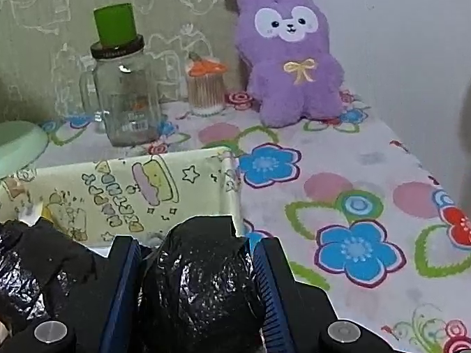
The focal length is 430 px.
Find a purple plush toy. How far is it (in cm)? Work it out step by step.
Pixel: (282, 36)
Endpoints: (247, 63), (329, 43)
Apparent size = √((329 − 247)² + (63 − 43)²) = 84 px
Actual size ≈ 11.9 cm
Depth = focal length × actual size ÷ apparent size = 430 × 11.9 ÷ 84 = 60.9 cm
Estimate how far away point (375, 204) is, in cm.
40.2
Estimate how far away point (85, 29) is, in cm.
65.1
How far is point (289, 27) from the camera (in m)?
0.57
